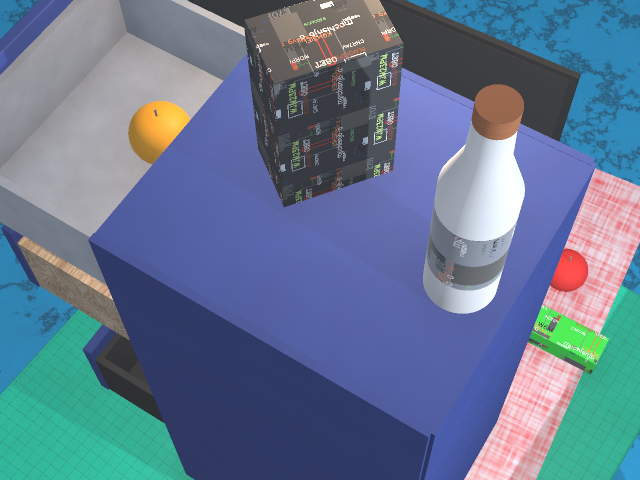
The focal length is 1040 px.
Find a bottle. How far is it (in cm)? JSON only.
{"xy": [476, 207], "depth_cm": 68.9}
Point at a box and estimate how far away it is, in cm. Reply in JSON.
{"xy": [324, 94], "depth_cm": 75.7}
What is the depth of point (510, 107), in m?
0.630
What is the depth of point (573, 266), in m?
1.495
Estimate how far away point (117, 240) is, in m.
0.855
